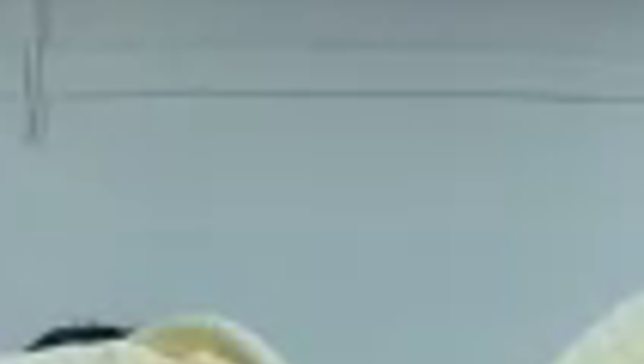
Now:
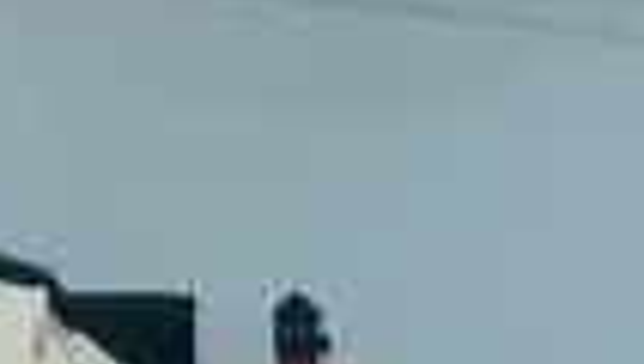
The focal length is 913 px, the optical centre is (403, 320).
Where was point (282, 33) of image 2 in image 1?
[391, 133]
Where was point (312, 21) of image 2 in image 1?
[421, 117]
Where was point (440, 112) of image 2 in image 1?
[561, 198]
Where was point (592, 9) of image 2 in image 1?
out of view
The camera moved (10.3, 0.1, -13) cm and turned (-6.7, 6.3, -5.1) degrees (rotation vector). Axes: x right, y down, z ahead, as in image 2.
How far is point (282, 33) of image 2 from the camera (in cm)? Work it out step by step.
In image 1: (391, 133)
Lens distortion: too large to triangulate
Depth ≈ 253.5 cm
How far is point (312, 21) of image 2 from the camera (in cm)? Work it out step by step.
In image 1: (421, 117)
Lens distortion: too large to triangulate
Depth ≈ 256.8 cm
